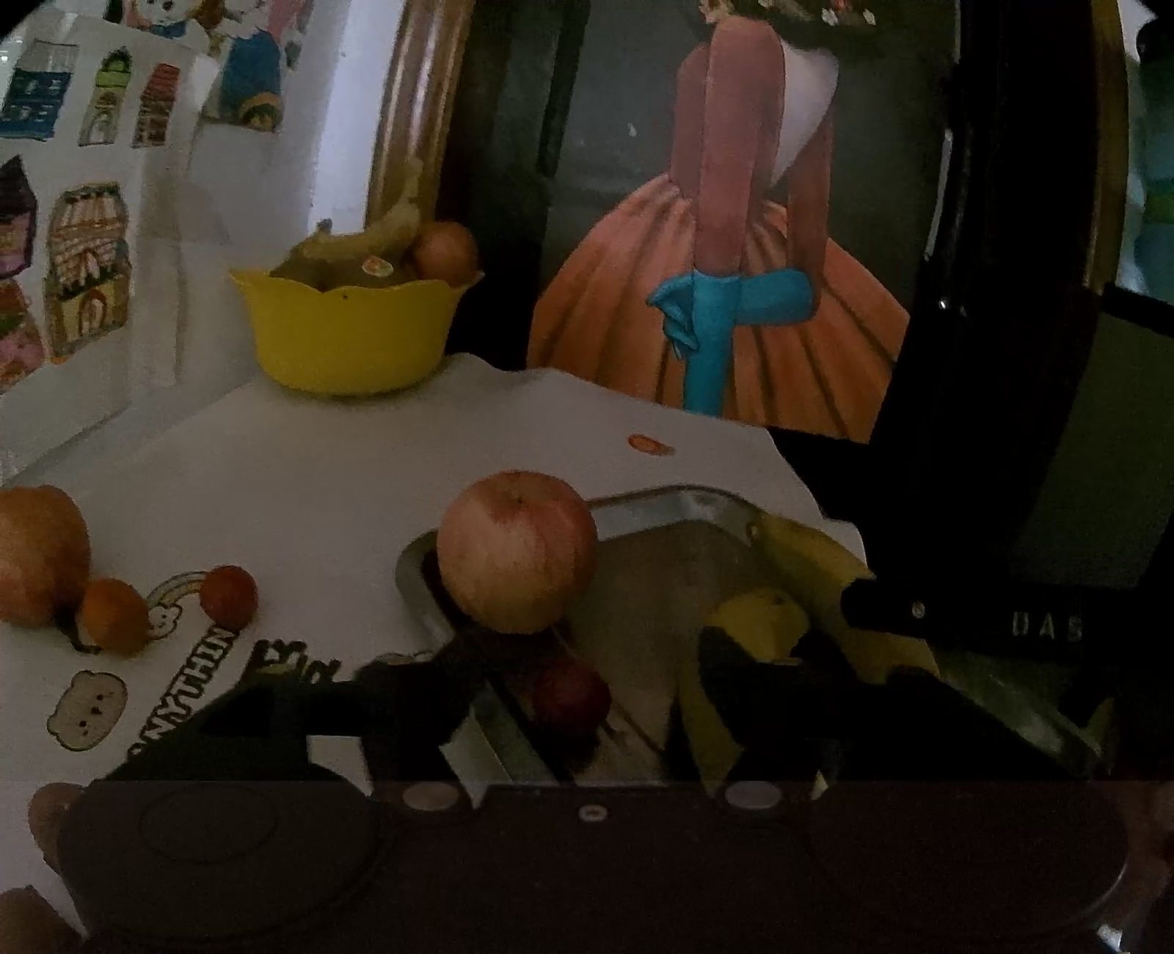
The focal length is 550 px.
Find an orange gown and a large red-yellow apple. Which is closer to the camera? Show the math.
Orange gown: pixel (817, 376), depth ≈ 80.4 cm
Large red-yellow apple: pixel (515, 544), depth ≈ 18.5 cm
Depths: 18.5 < 80.4
Closer to the camera: large red-yellow apple
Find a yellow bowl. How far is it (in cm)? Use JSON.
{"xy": [344, 339], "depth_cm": 35.6}
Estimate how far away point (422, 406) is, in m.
0.417
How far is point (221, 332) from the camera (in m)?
0.366
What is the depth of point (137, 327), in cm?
25.8
